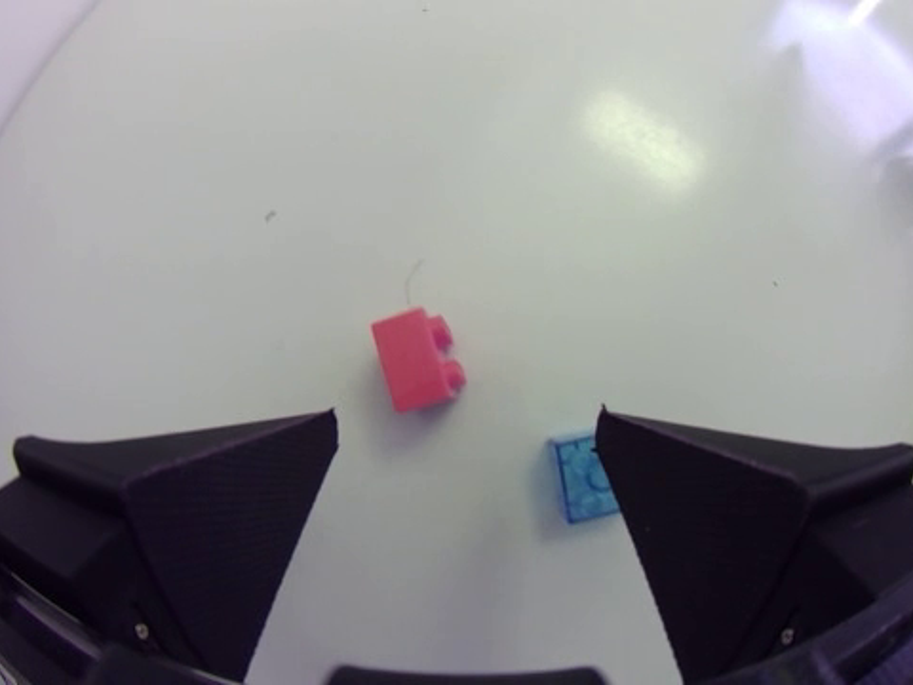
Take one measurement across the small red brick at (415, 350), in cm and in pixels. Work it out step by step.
Actual size ≈ 3.2 cm
Opposite edges: (403, 313), (433, 405)
Apparent size = √((433 − 403)² + (405 − 313)²) = 97 px
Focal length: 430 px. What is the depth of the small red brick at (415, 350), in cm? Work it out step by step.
Depth = focal length × actual size ÷ apparent size = 430 × 3.2 ÷ 97 = 14.2 cm
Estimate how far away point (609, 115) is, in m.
0.184
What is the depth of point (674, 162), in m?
0.178
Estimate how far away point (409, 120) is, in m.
0.191
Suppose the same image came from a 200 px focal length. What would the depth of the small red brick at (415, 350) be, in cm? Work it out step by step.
Depth = focal length × actual size ÷ apparent size = 200 × 3.2 ÷ 97 = 6.6 cm
